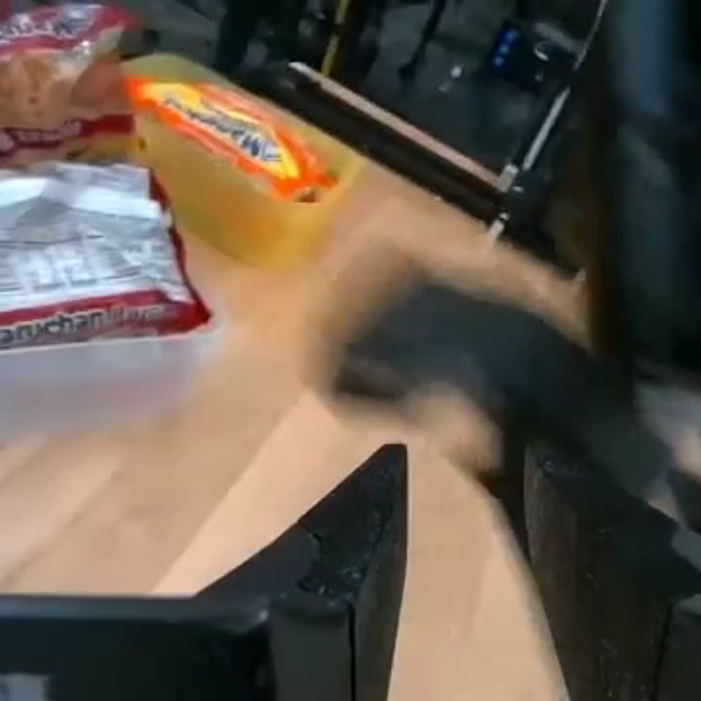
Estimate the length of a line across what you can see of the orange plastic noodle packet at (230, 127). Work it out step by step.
Real size ≈ 13.8 cm
Endpoints: (153, 80), (326, 186)
Apparent size = √((326 − 153)² + (186 − 80)²) = 203 px
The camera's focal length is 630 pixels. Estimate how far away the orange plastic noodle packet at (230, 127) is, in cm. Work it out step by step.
Distance from the camera = focal length × real size / apparent size = 630 × 13.8 / 203 = 42.8 cm
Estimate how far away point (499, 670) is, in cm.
30.7
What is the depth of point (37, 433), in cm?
28.8
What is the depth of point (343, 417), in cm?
38.9
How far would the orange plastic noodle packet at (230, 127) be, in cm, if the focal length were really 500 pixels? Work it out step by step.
Distance from the camera = focal length × real size / apparent size = 500 × 13.8 / 203 = 34.0 cm
